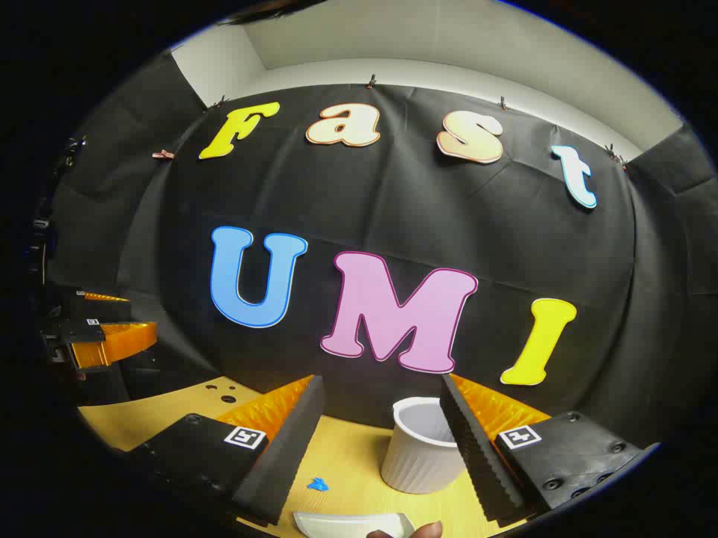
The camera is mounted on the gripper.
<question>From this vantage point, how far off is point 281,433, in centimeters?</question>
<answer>7.5 centimeters</answer>
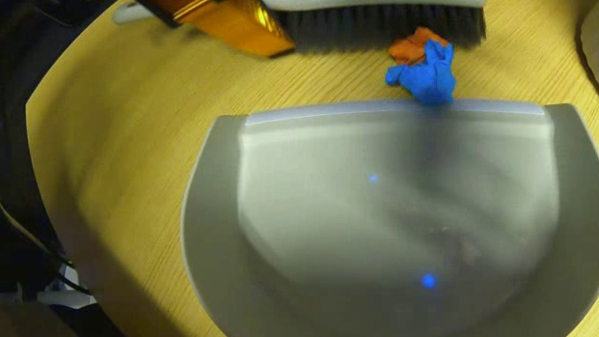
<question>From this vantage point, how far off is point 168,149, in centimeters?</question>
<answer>25.7 centimeters</answer>
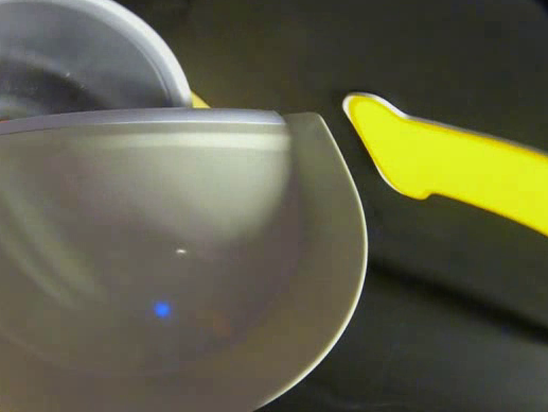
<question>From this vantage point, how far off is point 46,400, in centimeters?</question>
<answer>8.4 centimeters</answer>
